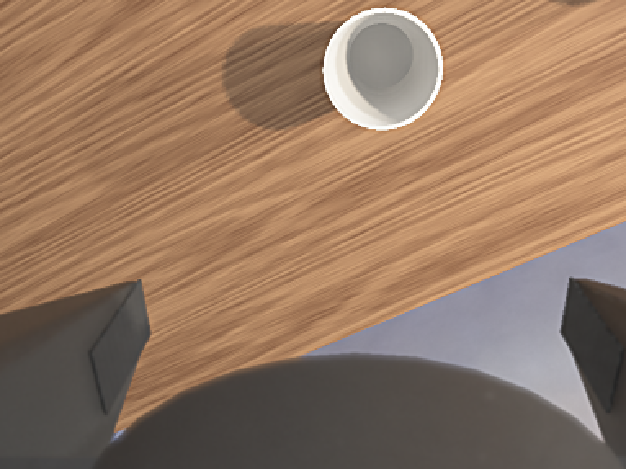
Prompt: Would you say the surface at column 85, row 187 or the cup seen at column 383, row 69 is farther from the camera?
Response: surface at column 85, row 187

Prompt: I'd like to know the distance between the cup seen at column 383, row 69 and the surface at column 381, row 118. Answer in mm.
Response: 69

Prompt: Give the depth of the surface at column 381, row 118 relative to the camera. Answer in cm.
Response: 40.3

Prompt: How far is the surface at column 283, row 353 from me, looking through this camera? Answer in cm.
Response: 59.0

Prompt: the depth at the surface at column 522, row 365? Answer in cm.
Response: 60.0

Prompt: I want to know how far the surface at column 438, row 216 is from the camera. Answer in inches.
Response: 19.9

